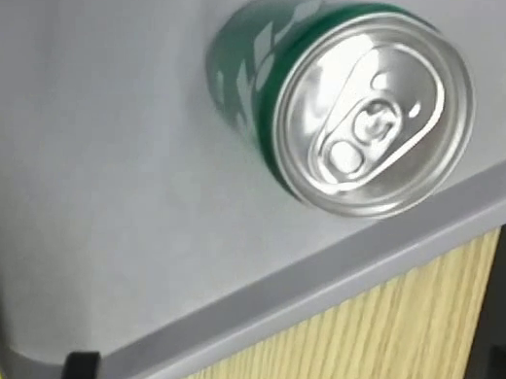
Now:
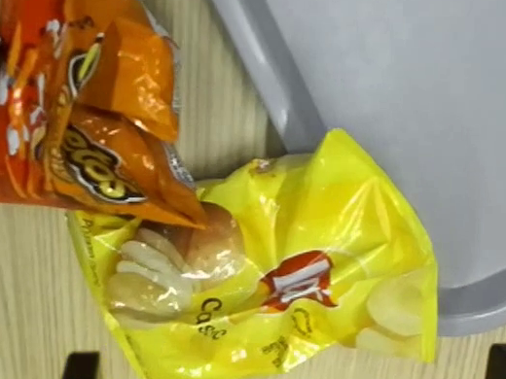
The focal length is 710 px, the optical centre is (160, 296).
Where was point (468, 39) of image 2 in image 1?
[39, 99]
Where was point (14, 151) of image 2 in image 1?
out of view
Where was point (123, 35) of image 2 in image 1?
out of view
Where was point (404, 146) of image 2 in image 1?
out of view
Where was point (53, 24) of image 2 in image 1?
out of view
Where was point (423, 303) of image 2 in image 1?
out of view
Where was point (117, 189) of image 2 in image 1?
out of view
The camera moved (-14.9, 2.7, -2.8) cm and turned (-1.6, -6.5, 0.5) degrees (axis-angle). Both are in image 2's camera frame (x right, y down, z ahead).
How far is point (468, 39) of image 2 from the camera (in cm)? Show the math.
In image 1: (39, 99)
Lens distortion: small
Without the rotation = (39, 99) rotated by (1.6, 6.5, -0.5) degrees = (118, 81)
Parallax in x = 118 - 468 = -350 px
Pixels from centre = 118 - 160 = -42 px
Depth = (focal length * move right - pixels from centre * move ahead) / parallax = (710 * (-14.9) - (-42) * (-2.8)) / (-350) = (-10579 - 117.6) / (-350) = -10696.6 / (-350) = 30.6 cm
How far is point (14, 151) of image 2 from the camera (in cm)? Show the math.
In image 1: out of view, so can't triangulate
Depth ≈ 29.0 cm
